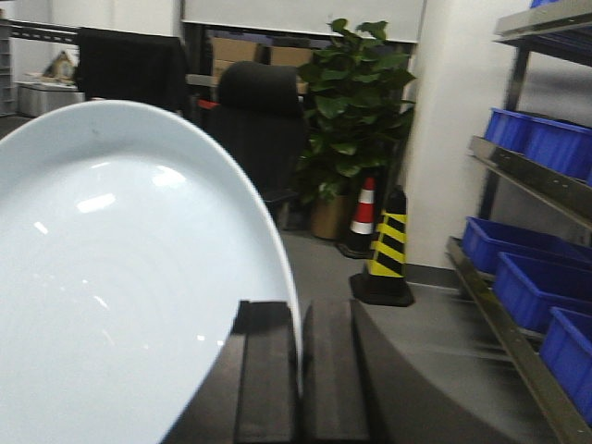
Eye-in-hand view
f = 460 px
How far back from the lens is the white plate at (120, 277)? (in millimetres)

Around 173 mm

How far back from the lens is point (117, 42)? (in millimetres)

Around 2047 mm

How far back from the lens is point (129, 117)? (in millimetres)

Around 181 mm

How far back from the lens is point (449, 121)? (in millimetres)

Around 2320 mm

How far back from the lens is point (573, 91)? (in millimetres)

Around 2101 mm

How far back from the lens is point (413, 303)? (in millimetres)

Around 2369 mm

